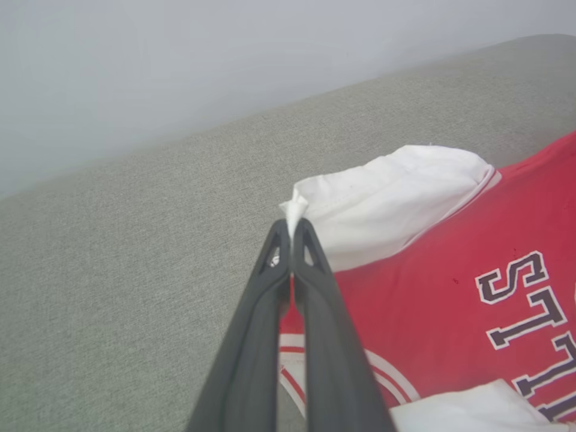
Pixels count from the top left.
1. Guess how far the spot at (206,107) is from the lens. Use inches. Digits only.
20.1
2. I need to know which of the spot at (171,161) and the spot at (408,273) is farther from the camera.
spot at (171,161)
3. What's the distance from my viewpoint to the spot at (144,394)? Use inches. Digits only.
8.1
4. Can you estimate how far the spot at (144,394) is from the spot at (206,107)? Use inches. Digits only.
17.2
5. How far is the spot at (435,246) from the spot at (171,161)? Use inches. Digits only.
11.9
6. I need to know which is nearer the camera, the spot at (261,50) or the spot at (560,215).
spot at (560,215)
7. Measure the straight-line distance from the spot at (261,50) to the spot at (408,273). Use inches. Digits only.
16.6
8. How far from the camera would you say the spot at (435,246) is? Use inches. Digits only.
9.5
